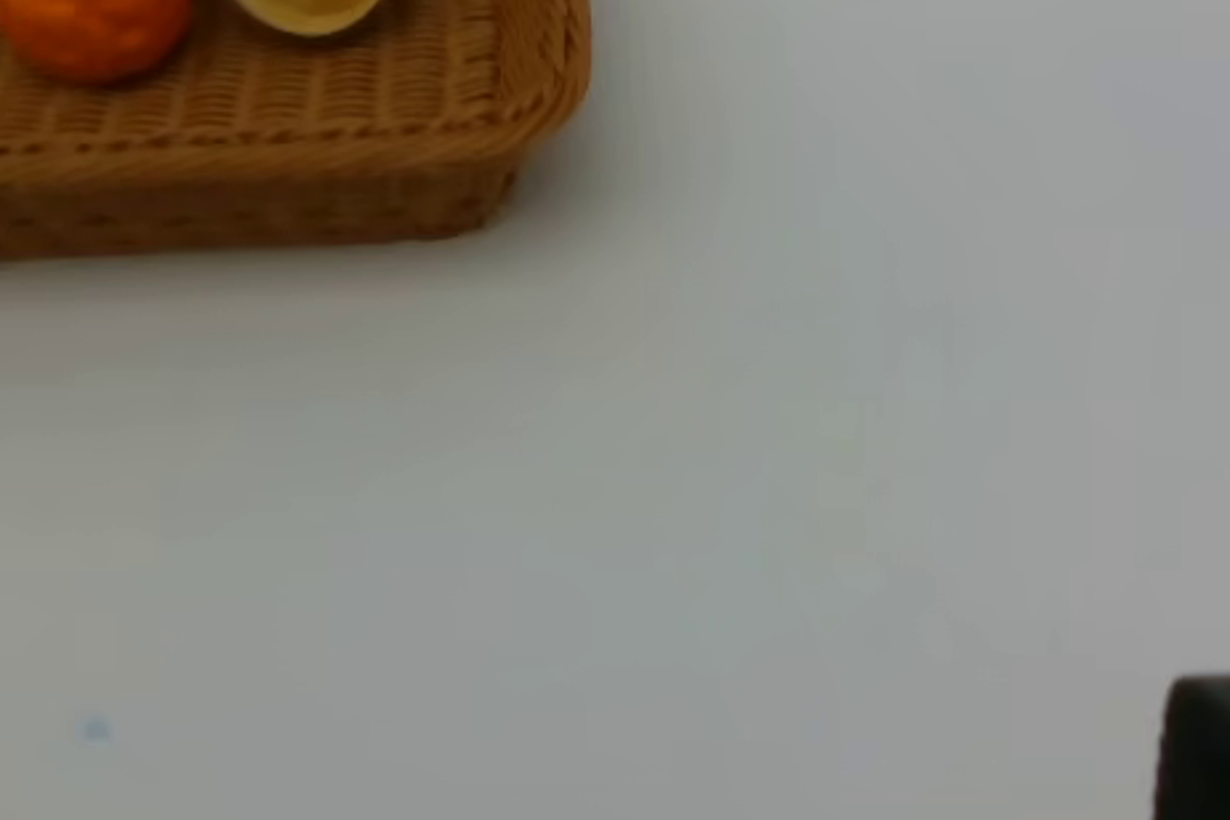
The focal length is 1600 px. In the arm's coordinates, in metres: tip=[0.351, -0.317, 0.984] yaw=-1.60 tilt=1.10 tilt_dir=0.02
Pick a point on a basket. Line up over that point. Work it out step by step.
Basket: pixel (129, 187)
Spot straight below the gripper: below the image
Error right in the image: about -0.136 m
Error up in the image: about 0.308 m
Image right, in the arm's axes = (cos(yaw), sin(yaw)) = (cos(-1.60), sin(-1.60)) = (-0.029, -1.000)
Image up, in the arm's axes = (-sin(yaw), cos(yaw)) = (1.000, -0.029)
Move = error right * image right + error up * image up = -0.136 * (-0.029, -1.000) + 0.308 * (1.000, -0.029) = (0.312, 0.127) m
Target = tip + move = (0.351, -0.317) + (0.312, 0.127) = (0.663, -0.190) m
Distance to move = sqrt(0.312^2 + 0.127^2) = 0.337 m
Lined up to begin with (within 0.02 m)? 0.337 >= 0.02, so no
